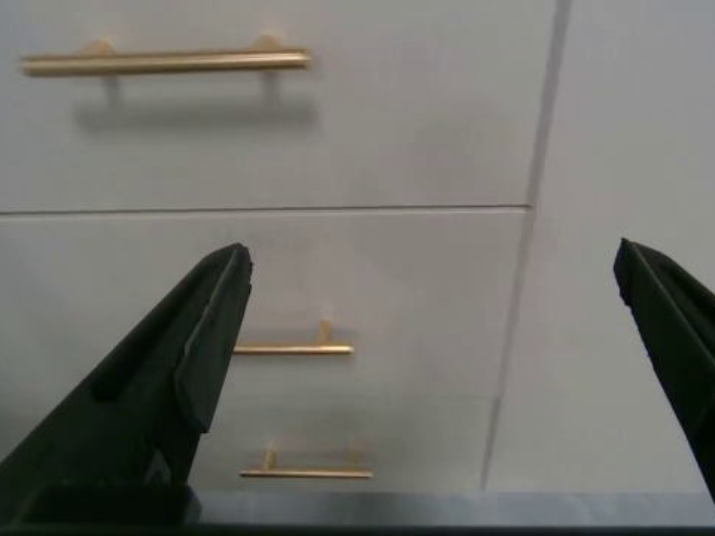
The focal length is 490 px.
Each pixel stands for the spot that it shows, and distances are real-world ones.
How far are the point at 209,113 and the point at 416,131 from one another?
0.127 meters

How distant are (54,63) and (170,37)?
6.1cm

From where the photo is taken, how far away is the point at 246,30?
0.271m

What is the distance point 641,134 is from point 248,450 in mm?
555

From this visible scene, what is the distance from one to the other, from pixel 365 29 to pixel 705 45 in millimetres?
192

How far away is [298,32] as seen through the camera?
0.884 feet

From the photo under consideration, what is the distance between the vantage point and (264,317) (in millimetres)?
438

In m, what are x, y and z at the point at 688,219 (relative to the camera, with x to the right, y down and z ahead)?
(0.247, -0.036, 0.344)

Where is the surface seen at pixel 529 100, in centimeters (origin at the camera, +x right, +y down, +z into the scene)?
(10.4, -10.2, 28.8)

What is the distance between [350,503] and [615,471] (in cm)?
37.3

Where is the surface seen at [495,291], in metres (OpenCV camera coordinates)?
(0.115, 0.019, 0.401)

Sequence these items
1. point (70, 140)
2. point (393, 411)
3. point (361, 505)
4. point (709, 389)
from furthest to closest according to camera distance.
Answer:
point (361, 505)
point (393, 411)
point (70, 140)
point (709, 389)

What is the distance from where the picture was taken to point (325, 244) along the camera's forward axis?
37.5cm

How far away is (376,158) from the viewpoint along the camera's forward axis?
0.322 m

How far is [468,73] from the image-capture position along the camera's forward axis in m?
0.279

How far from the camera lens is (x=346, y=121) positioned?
11.99 inches

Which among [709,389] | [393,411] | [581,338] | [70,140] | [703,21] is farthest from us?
[393,411]

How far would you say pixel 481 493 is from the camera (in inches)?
27.25

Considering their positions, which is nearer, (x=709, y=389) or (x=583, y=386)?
(x=709, y=389)

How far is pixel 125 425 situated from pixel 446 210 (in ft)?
0.979

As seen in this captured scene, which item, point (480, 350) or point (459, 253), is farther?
point (480, 350)

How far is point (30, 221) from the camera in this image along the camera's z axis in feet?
1.225

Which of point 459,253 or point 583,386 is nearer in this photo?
point 459,253
